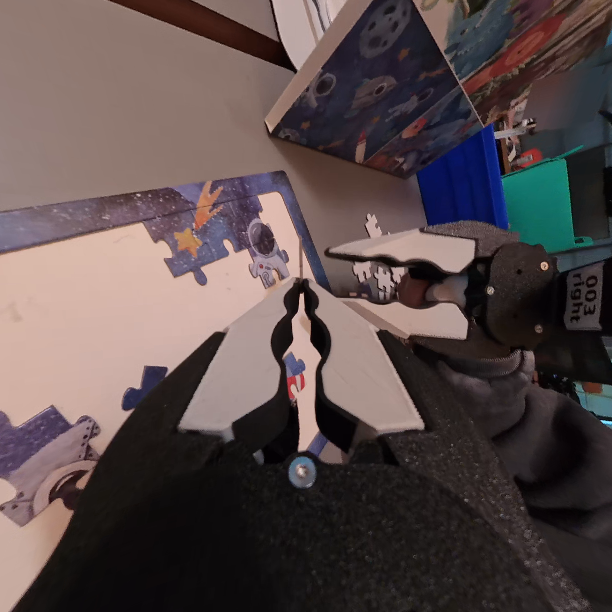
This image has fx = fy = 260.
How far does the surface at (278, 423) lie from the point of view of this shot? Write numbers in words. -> seven centimetres
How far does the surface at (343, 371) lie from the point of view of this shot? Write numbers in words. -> eight centimetres
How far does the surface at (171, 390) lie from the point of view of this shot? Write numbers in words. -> seven centimetres
